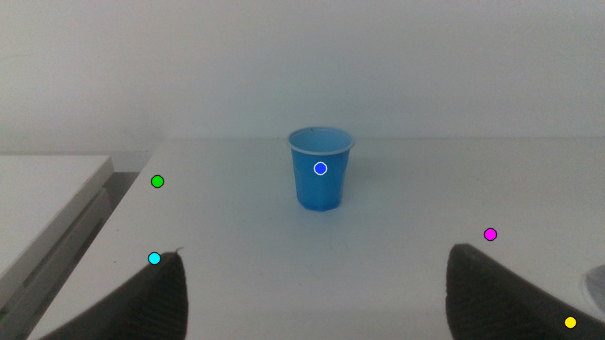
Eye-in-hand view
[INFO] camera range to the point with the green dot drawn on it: 53.3 centimeters
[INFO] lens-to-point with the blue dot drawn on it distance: 43.0 centimeters
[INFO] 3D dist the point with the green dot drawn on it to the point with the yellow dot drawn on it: 51.2 centimeters
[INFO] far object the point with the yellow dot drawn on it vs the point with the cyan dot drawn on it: the point with the cyan dot drawn on it
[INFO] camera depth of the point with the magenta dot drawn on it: 42.5 centimeters
